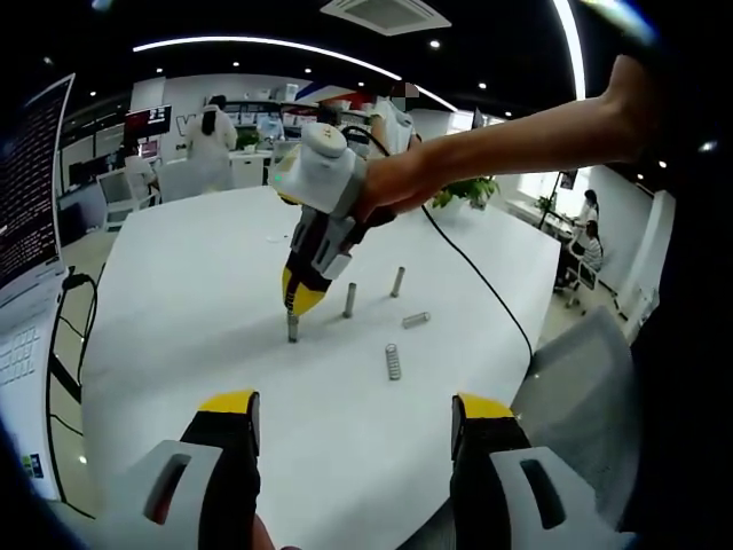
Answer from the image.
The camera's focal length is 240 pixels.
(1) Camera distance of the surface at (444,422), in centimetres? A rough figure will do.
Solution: 24 centimetres
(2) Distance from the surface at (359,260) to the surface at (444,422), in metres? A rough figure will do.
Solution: 0.37 metres
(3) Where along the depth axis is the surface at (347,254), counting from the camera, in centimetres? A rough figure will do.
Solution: 24 centimetres
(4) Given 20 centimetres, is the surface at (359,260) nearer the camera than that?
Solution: no
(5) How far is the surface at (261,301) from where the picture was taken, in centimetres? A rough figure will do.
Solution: 37 centimetres
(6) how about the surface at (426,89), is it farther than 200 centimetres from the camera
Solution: yes
